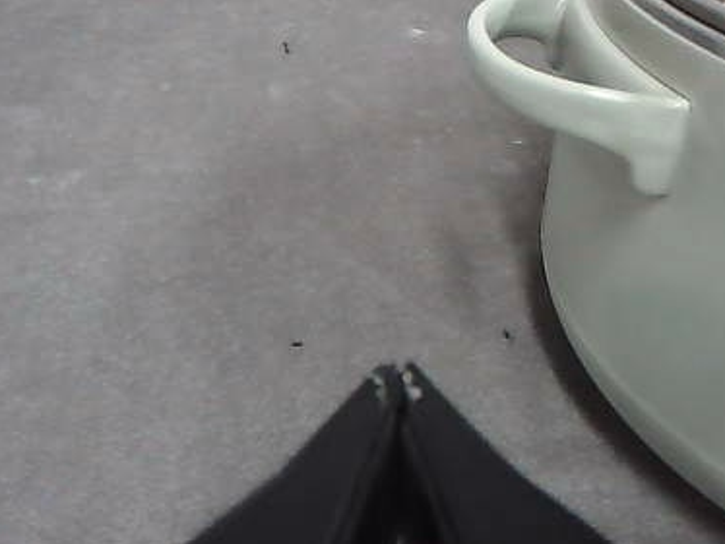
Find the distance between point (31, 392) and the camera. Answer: 28.9 centimetres
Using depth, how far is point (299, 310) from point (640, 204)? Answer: 14.5 centimetres
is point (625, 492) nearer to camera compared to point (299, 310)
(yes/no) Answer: Yes
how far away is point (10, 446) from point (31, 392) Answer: 2.2 centimetres
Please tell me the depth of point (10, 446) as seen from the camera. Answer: 27.2 centimetres
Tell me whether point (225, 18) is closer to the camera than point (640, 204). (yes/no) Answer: No
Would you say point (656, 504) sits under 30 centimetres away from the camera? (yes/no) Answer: Yes
